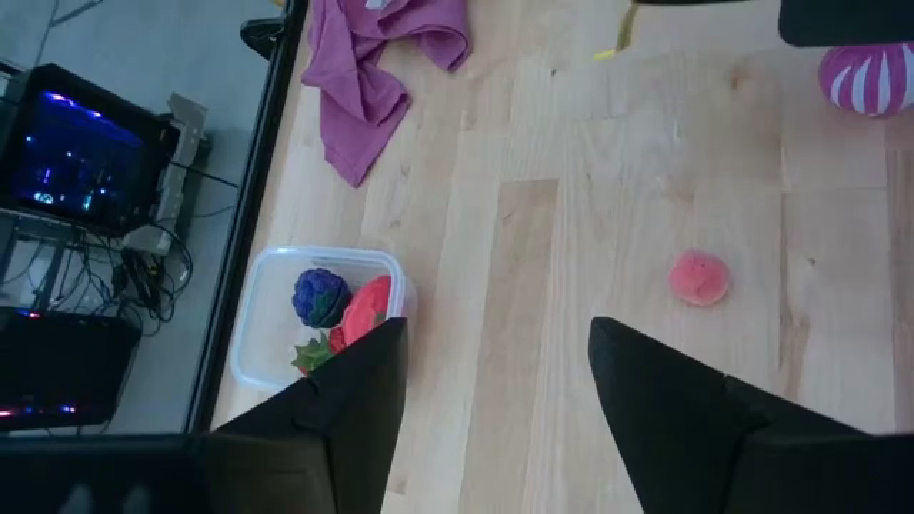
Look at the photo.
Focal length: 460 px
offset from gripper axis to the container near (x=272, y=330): 186 mm left; 150 mm down.
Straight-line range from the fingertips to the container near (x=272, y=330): 370 mm.
